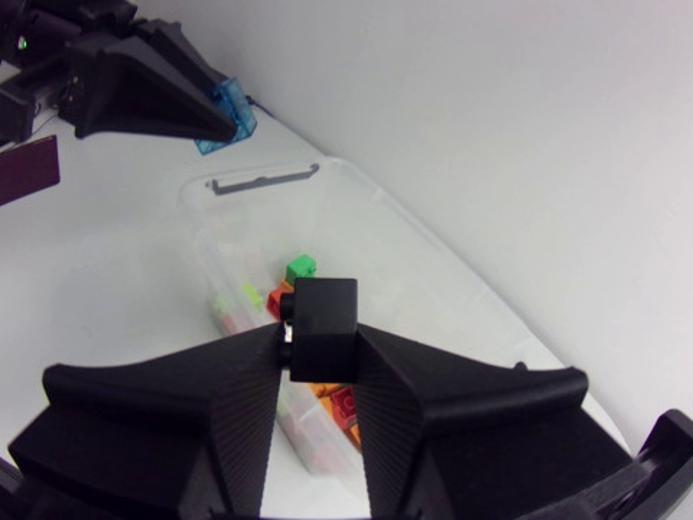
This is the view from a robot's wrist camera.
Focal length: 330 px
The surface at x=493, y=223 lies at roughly 20.4 in from the camera.
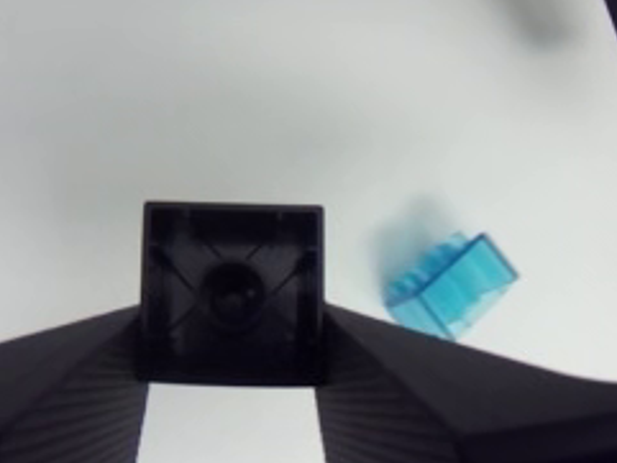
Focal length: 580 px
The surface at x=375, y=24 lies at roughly 8.9 in from the camera.
